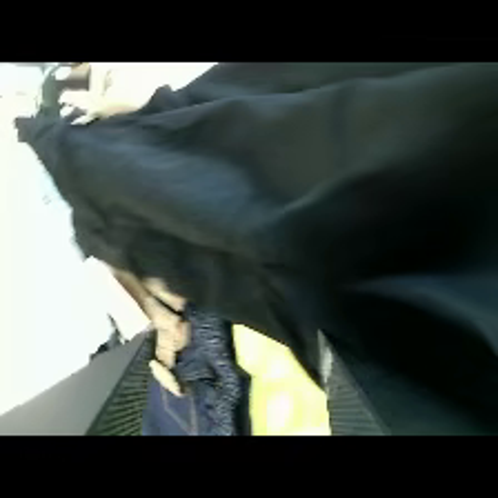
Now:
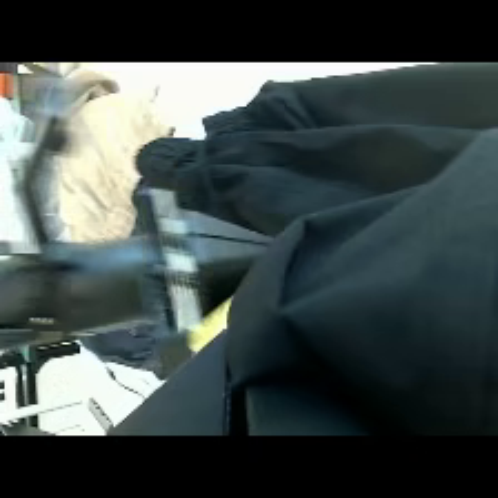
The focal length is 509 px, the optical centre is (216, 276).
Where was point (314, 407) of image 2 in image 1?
on the gripper
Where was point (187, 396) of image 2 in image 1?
on the gripper
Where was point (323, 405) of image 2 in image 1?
on the gripper
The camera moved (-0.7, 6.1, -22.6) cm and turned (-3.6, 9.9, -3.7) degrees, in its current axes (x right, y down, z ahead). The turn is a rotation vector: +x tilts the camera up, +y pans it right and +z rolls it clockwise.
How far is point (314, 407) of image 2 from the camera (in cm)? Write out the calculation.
In image 1: it moves with the camera, so can't triangulate
Estimated depth ≈ 11.1 cm
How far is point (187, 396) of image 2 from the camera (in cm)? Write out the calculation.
In image 1: it moves with the camera, so can't triangulate
Estimated depth ≈ 11.5 cm
